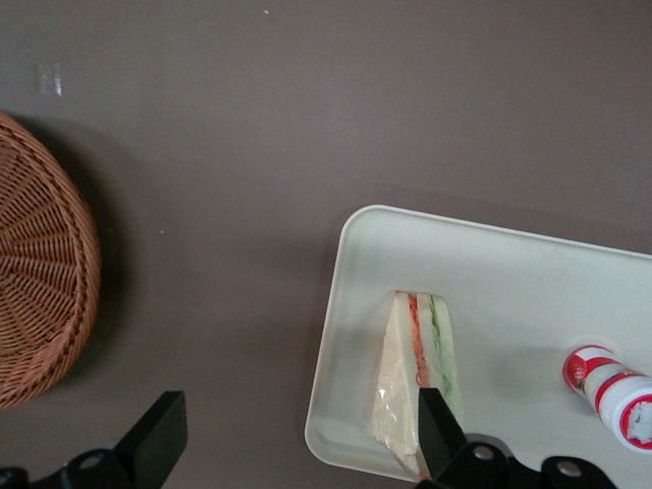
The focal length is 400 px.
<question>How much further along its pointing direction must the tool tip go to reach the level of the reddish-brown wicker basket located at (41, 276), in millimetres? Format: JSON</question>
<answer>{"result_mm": 223}</answer>
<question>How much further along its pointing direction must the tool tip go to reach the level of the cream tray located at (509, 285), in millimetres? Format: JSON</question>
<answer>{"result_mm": 198}</answer>
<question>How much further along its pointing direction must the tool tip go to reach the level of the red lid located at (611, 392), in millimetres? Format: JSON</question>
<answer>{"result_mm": 122}</answer>
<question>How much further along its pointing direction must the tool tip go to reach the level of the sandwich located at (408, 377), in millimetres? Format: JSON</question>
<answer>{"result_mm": 143}</answer>
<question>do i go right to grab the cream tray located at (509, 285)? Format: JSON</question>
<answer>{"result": true}</answer>
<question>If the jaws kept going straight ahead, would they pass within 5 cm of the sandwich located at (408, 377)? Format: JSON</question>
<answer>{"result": false}</answer>
